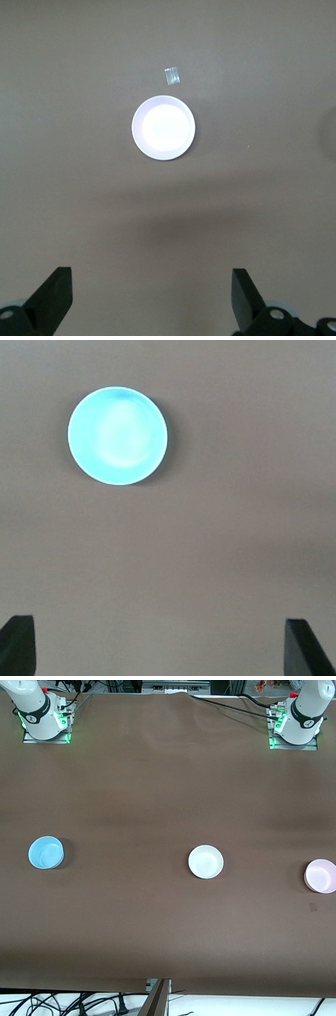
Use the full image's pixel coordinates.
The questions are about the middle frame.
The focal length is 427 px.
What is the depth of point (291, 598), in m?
0.608
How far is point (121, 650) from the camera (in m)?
0.625
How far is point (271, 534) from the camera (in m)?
0.587
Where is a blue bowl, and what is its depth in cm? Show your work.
Pixel: (117, 437)
Edge pixels: (67, 436), (167, 436)
Size in pixels = 167 - 67 = 100 px
True size ≈ 12.4 cm
Distance from the camera = focal length * true size / size in pixels = 427 * 12.4 / 100 = 52.9 cm
